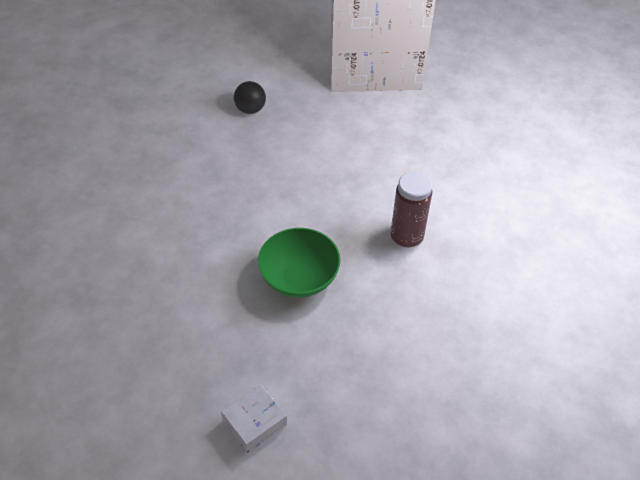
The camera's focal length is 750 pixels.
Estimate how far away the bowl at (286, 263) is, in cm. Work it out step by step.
Real size ≈ 13.8 cm
Edge pixels: (258, 263), (339, 263)
Size in pixels = 339 - 258 = 81 px
Depth = focal length · real size / size in pixels = 750 · 13.8 / 81 = 127.8 cm
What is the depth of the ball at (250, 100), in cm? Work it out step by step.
Real size ≈ 6.4 cm
Edge pixels: (250, 81), (250, 113)
Size in pixels = 113 - 81 = 32 px
Depth = focal length · real size / size in pixels = 750 · 6.4 / 32 = 150.0 cm
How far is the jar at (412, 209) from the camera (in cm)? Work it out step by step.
Real size ≈ 5.7 cm
Edge pixels: (394, 207), (428, 211)
Size in pixels = √((428 - 394)² + (211 - 207)²) = 34 px
Depth = focal length · real size / size in pixels = 750 · 5.7 / 34 = 125.7 cm
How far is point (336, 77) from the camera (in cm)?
157.7
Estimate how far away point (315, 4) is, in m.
1.808
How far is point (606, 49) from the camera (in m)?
1.710
